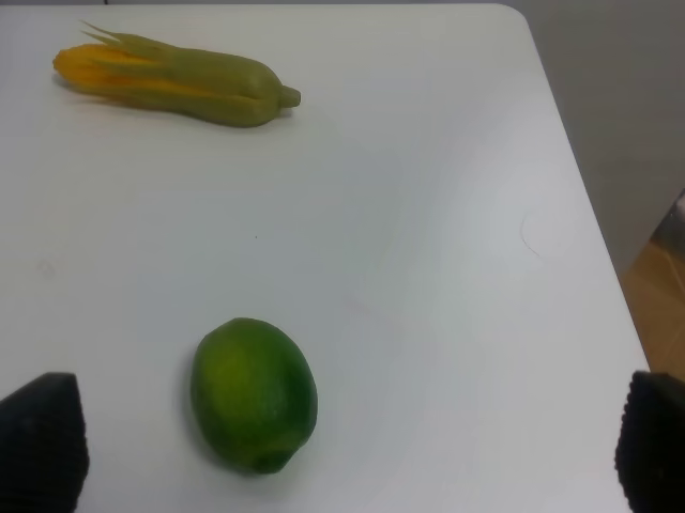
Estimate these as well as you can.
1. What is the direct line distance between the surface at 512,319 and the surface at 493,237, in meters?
Approximately 0.064 m.
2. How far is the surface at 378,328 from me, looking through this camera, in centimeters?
The camera is 39.2 cm from the surface at 378,328.
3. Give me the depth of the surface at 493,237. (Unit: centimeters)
It's 43.5 cm away.
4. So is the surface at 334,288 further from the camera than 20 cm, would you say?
Yes.
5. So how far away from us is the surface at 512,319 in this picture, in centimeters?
I'd say 39.6 cm.
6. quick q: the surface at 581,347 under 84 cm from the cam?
Yes.
